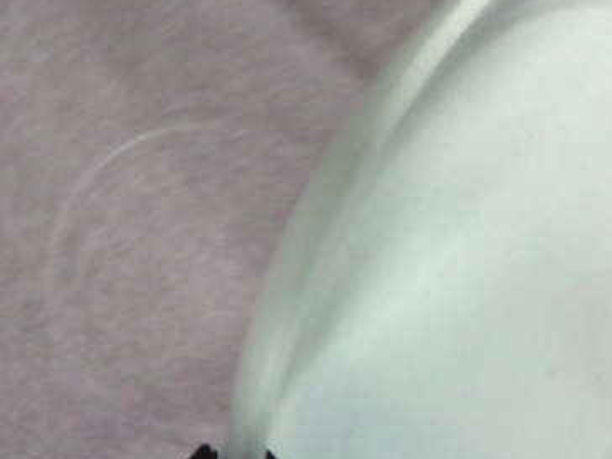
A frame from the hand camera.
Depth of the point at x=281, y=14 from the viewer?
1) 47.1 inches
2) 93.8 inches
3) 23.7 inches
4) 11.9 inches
4)

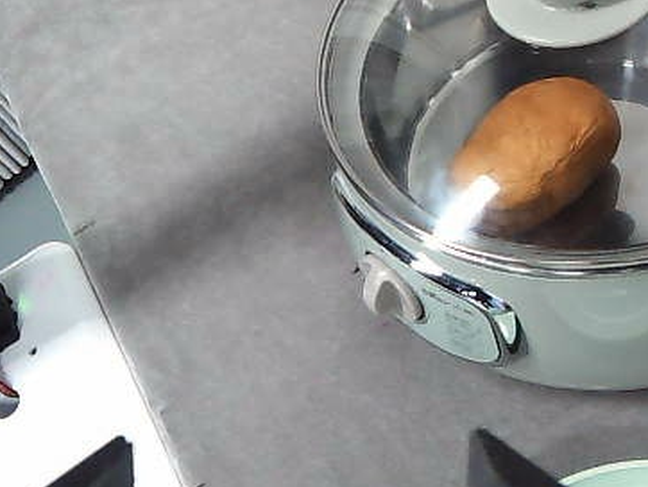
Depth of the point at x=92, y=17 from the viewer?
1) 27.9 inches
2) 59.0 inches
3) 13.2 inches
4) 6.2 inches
1)

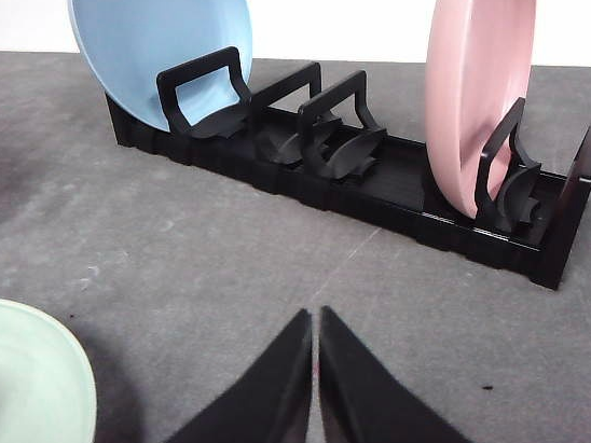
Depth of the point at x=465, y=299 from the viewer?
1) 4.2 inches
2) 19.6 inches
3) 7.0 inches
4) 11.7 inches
4)

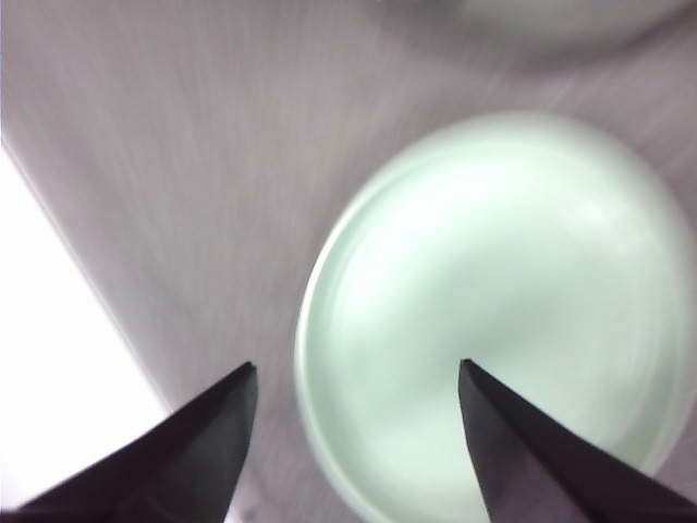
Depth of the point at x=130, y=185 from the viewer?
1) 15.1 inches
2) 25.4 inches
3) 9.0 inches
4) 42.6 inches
3)

